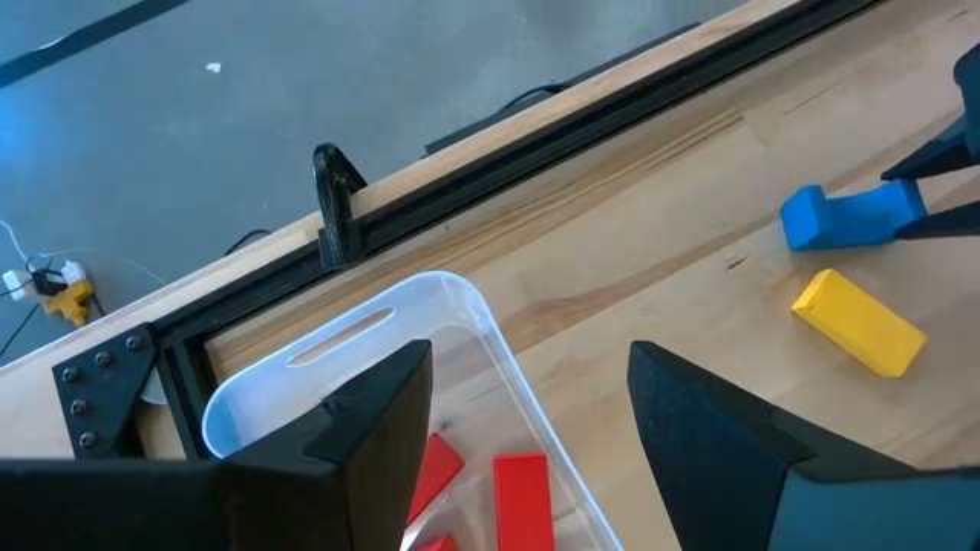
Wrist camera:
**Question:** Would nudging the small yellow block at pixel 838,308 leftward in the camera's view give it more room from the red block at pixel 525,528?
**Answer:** no

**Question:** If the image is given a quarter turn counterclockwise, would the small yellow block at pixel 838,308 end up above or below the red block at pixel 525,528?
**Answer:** above

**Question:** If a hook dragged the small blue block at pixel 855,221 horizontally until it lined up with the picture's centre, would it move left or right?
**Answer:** left

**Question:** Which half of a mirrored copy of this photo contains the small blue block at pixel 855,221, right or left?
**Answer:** left

